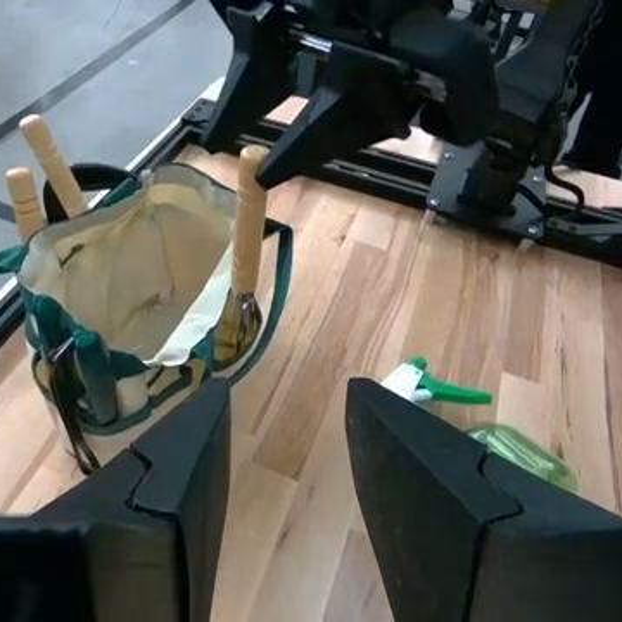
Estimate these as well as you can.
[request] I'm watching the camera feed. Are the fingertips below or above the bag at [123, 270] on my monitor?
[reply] Below.
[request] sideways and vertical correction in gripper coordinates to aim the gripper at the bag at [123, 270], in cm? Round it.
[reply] 11 cm left, 7 cm down.
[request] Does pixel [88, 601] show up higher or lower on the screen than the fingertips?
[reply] Lower.
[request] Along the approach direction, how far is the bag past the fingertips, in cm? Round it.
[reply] Around 35 cm.
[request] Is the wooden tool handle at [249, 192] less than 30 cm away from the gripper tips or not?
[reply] Yes.
